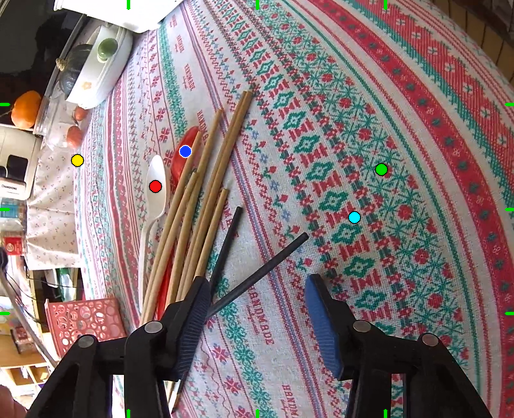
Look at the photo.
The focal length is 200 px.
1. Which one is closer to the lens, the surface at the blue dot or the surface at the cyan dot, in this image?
The surface at the cyan dot
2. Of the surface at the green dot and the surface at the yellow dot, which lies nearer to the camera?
The surface at the green dot
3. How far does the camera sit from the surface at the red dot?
About 19.0 cm
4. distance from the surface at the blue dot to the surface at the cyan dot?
About 13.6 cm
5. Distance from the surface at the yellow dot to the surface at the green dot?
About 56.6 cm
